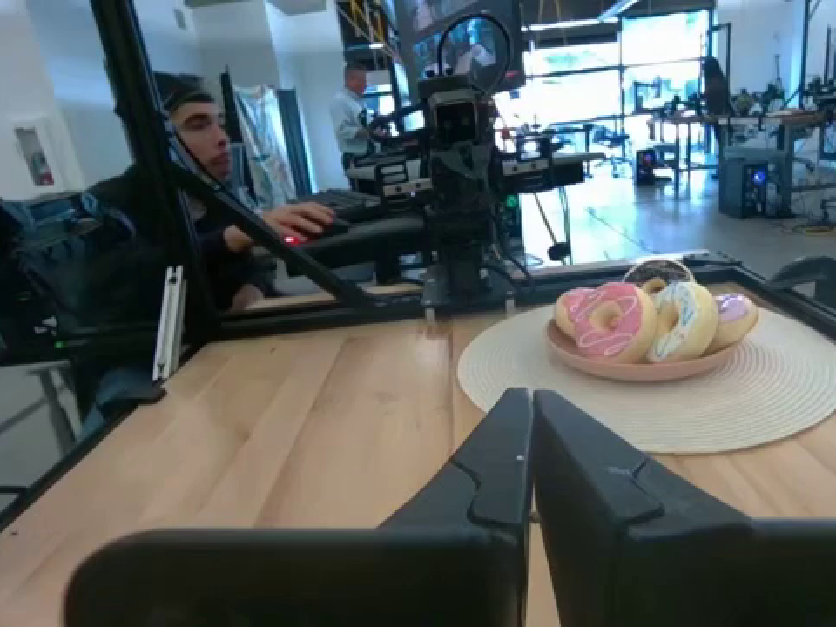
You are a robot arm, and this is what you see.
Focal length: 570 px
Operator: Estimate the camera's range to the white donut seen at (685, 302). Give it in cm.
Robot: Roughly 50.9 cm.
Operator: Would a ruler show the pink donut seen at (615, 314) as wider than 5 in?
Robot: No.
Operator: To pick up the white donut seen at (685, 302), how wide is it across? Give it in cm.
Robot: Something like 5.0 cm.
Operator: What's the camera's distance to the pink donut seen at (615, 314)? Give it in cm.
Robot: Around 53.9 cm.
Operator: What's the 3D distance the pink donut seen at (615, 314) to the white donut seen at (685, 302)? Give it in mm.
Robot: I'd say 64 mm.
